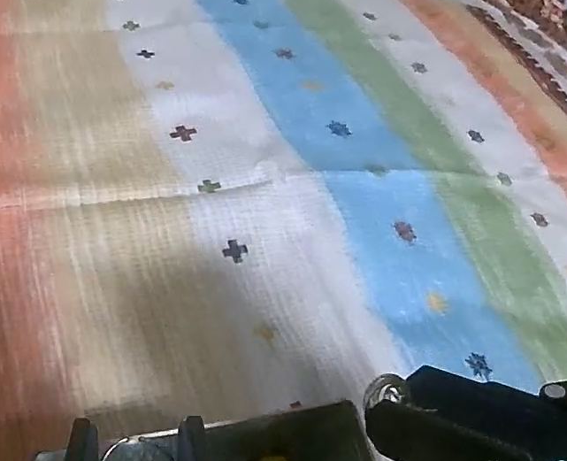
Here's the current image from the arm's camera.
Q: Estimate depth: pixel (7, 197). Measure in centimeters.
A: 31.7 centimeters
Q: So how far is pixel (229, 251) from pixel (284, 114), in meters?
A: 0.165 meters
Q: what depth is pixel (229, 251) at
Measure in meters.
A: 0.347 meters
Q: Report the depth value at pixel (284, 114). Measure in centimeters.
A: 46.2 centimeters
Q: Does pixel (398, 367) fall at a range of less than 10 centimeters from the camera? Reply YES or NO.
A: NO
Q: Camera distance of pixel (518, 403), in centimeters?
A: 14.0 centimeters
